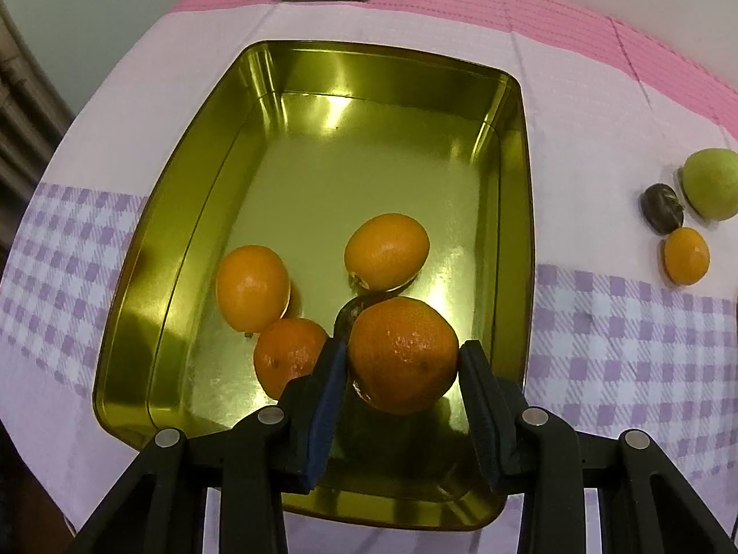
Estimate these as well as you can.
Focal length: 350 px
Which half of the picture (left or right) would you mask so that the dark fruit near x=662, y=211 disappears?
right
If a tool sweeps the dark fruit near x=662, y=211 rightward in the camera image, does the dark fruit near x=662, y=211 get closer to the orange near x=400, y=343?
no
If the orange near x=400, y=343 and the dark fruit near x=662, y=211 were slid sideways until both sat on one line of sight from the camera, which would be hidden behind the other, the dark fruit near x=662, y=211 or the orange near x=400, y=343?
the dark fruit
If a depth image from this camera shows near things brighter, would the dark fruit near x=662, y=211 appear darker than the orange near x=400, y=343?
yes
